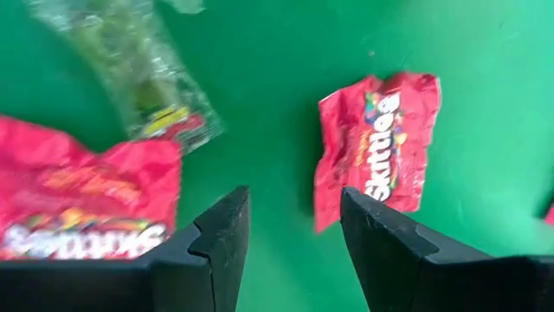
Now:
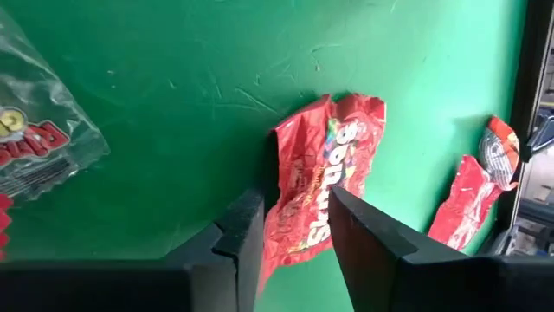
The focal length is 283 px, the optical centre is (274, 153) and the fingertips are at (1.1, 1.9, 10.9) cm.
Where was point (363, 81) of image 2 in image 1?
[419, 59]
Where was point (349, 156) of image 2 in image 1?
[396, 124]
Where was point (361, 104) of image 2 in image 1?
[407, 80]
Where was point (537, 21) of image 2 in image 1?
out of view
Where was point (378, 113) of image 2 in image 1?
[431, 87]
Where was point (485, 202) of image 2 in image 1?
out of view
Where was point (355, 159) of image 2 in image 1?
[404, 127]
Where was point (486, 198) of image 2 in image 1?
out of view
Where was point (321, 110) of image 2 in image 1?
[360, 87]
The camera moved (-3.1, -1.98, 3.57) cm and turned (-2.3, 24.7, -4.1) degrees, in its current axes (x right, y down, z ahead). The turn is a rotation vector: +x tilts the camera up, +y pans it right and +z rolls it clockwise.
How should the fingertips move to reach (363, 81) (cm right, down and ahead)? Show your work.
In image 1: (419, 59)
Lens distortion: small
With the camera's turn undone = (419, 59) rotated by (2.3, -24.7, 4.1) degrees = (293, 63)
Shift in x = 293 − 363 = -70 px
Pixels from centre = 293 − 274 = 19 px
Depth = (focal length × move right − pixels from centre × move ahead) ÷ shift = (283 × (-3.1) − 19 × 3.57) ÷ (-70) = (-877.3 − 67.83) ÷ (-70) = -945.13 ÷ (-70) = 13.5 cm
Right of the camera = (x − centre x) × depth ÷ focal length = (363 − 274) × 13.5 ÷ 283 = 4.2 cm
Down from the camera = (y − centre y) × depth ÷ focal length = (81 − 153) × 13.5 ÷ 283 = -3.4 cm
From the fingertips = (right, down, depth) − fingertips = (4.2, -3.4, 13.5) − (1.1, 1.9, 10.9) = (3.1, -5.3, 2.6) cm
If I closed now, would that point be between the fingertips? no
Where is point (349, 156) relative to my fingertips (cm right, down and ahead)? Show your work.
In image 1: (396, 124)
Lens distortion: small
With the camera's turn undone = (396, 124) rotated by (2.3, -24.7, 4.1) degrees = (269, 119)
Shift in x = 269 − 349 = -80 px
Pixels from centre = 269 − 274 = -5 px
Depth = (focal length × move right − pixels from centre × move ahead) ÷ shift = (283 × (-3.1) − (-5) × 3.57) ÷ (-80) = (-877.3 − (-17.85)) ÷ (-80) = -859.45 ÷ (-80) = 10.7 cm
Right of the camera = (x − centre x) × depth ÷ focal length = (349 − 274) × 10.7 ÷ 283 = 2.8 cm
Down from the camera = (y − centre y) × depth ÷ focal length = (156 − 153) × 10.7 ÷ 283 = 0.1 cm
From the fingertips = (right, down, depth) − fingertips = (2.8, 0.1, 10.7) − (1.1, 1.9, 10.9) = (1.7, -1.8, -0.2) cm
If I closed now, would that point be between the fingertips? maybe
